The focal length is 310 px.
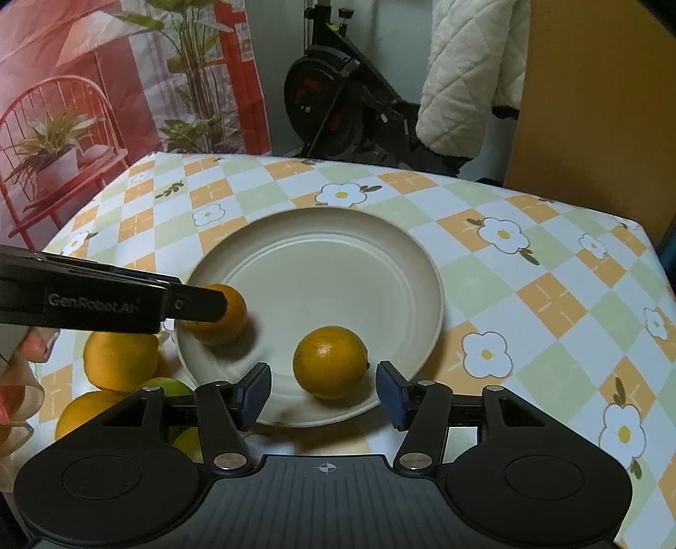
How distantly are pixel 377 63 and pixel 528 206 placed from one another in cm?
115.9

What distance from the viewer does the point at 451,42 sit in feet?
1.477

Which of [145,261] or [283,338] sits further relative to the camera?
[145,261]

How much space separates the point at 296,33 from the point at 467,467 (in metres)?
1.639

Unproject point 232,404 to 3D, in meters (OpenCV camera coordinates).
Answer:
(-0.031, 0.036, 0.098)

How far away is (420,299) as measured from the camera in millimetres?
221

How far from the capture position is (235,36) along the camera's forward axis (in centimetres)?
73.2

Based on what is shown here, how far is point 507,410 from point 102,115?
1.043 m

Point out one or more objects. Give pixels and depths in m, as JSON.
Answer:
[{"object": "exercise bike", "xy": [338, 106], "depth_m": 1.029}]

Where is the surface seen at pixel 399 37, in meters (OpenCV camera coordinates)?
(0.293, -1.016, 0.905)

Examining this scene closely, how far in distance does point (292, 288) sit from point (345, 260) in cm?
5.0

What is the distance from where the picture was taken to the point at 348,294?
242 mm

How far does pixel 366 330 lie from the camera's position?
22.0 centimetres

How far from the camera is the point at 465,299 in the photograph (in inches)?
9.21

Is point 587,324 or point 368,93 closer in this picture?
point 587,324

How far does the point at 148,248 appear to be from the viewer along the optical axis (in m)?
0.322

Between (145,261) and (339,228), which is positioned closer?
(339,228)

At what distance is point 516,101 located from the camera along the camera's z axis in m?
0.474
